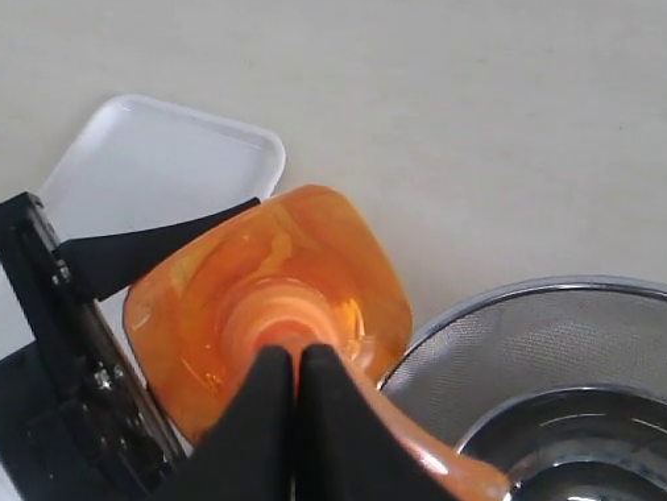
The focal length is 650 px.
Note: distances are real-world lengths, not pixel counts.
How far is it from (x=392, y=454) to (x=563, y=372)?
0.796 feet

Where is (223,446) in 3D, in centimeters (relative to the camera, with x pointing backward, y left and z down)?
(-8.3, 1.4, 2.5)

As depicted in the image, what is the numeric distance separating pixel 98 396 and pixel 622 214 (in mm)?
302

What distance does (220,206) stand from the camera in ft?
1.56

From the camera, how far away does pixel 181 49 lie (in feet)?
1.86

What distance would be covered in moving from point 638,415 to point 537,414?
3.8 centimetres

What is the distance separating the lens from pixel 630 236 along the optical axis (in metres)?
0.38

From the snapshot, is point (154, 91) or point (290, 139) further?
point (154, 91)

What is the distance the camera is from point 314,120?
0.48m

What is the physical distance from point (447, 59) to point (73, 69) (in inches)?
14.07

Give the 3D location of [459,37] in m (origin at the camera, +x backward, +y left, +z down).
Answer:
(-0.475, -0.091, -0.155)

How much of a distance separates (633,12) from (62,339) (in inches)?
16.07

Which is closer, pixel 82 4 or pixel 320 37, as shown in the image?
pixel 320 37

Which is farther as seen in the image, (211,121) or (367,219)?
(211,121)

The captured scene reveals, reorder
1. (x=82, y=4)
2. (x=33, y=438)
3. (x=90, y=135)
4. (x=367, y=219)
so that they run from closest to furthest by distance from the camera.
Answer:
(x=33, y=438), (x=367, y=219), (x=90, y=135), (x=82, y=4)

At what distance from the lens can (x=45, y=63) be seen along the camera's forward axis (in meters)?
0.62

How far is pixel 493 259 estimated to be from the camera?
0.39m

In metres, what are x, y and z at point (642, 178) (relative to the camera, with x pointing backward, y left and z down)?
(-0.388, -0.178, -0.042)

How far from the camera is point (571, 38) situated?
44.4 cm

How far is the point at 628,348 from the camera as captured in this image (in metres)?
0.29

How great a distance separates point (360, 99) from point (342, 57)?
0.05 meters

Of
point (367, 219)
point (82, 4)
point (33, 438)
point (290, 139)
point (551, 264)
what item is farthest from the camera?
point (82, 4)

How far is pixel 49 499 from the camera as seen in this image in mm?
205
